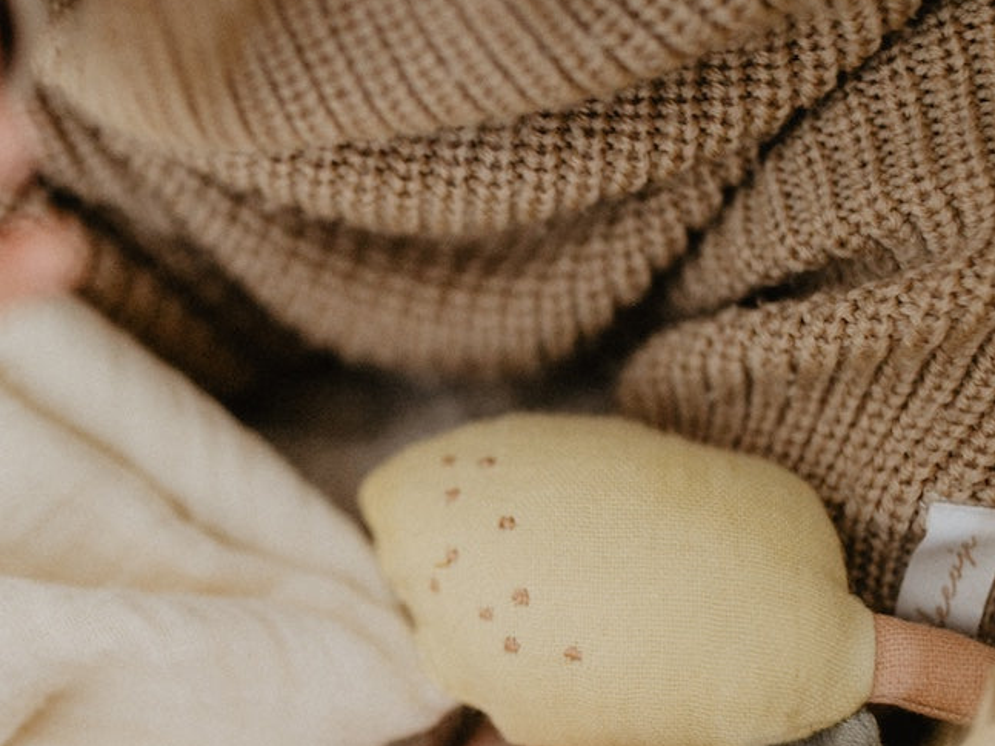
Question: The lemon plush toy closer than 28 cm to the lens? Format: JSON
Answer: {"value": false}

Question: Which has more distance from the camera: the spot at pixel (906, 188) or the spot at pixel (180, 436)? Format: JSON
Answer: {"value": "spot at pixel (180, 436)"}

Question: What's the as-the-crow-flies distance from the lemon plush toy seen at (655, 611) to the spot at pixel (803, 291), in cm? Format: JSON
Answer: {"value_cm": 7.1}

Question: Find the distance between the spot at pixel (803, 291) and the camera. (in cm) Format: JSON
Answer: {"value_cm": 46.2}

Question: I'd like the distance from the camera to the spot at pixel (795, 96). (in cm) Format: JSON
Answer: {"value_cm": 42.6}

